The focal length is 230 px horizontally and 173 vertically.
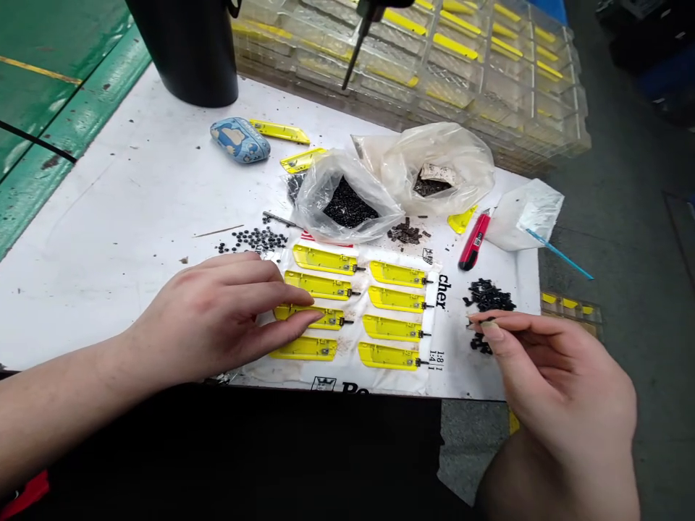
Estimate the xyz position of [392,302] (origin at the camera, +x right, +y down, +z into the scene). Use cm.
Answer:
(5.3, 6.6, 27.6)

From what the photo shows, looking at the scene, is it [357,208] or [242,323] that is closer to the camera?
[242,323]

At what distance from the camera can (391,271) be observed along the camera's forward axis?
0.938ft

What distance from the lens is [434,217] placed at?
33.9 cm

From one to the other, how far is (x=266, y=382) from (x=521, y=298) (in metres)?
0.372

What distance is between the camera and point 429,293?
0.989 feet

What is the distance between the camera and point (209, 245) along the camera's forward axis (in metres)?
0.222

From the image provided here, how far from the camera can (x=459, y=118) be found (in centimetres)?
34.9

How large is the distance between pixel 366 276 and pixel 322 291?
0.194 feet

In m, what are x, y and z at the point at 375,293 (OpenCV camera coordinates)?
(0.032, 0.052, 0.270)

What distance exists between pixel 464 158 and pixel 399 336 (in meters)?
0.329

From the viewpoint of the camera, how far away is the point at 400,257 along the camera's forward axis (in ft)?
0.975

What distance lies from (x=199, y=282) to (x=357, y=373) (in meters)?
0.204

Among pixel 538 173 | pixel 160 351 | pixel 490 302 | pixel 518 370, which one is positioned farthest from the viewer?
pixel 538 173

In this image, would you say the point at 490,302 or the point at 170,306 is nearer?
the point at 170,306

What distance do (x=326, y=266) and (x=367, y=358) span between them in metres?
0.140

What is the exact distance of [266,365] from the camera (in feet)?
0.697

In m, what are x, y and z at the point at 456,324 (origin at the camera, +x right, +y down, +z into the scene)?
(0.137, 0.107, 0.304)

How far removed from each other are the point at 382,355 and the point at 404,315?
6.4cm

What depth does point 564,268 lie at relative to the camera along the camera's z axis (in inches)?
71.44

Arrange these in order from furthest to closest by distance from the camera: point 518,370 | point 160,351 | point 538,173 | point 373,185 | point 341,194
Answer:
point 538,173
point 341,194
point 373,185
point 518,370
point 160,351

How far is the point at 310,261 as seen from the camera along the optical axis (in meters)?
0.254

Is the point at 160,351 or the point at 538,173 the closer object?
the point at 160,351
